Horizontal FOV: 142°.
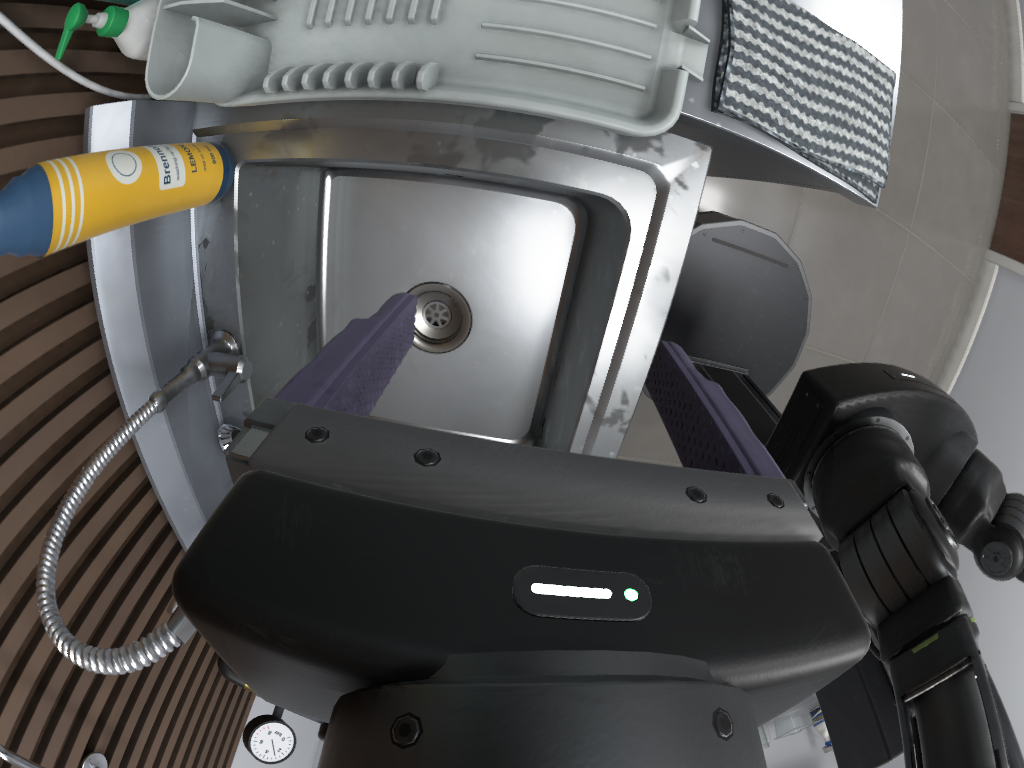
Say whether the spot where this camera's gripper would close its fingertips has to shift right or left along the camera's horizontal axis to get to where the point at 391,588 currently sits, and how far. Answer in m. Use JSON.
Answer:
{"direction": "left", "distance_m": 0.026}

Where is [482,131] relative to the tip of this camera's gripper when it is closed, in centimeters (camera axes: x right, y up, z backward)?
(-3.7, 19.9, -12.7)

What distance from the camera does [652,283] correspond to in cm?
37.0

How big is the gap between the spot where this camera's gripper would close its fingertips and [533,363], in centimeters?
45.5

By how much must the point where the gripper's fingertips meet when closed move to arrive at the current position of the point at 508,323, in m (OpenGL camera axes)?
(-0.016, 0.070, -0.424)

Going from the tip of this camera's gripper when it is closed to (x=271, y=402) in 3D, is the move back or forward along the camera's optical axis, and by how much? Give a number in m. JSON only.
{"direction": "back", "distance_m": 0.097}

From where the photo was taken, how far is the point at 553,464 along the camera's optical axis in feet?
0.241

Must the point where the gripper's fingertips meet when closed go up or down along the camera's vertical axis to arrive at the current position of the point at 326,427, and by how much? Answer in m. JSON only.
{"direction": "down", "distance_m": 0.028}

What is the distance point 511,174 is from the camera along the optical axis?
1.093 feet

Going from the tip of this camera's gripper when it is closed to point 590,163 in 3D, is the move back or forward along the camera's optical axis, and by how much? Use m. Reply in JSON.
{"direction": "forward", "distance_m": 0.140}

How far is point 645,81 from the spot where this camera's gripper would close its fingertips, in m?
0.262

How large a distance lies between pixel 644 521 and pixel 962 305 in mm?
2402

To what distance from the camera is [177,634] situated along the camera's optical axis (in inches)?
5.72

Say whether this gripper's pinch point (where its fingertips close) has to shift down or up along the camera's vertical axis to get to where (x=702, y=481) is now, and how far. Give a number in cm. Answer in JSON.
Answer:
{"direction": "down", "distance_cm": 3.9}

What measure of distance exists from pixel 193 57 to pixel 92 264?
225 mm

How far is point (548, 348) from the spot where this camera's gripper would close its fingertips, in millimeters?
444

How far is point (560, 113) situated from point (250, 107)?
30.8 cm

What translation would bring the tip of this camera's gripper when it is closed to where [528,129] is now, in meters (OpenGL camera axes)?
(0.003, 0.199, -0.124)

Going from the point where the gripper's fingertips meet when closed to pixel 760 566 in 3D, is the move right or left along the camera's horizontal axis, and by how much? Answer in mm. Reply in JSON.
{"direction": "right", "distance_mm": 30}

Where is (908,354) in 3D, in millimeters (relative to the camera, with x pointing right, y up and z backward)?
(1782, 133, -1245)
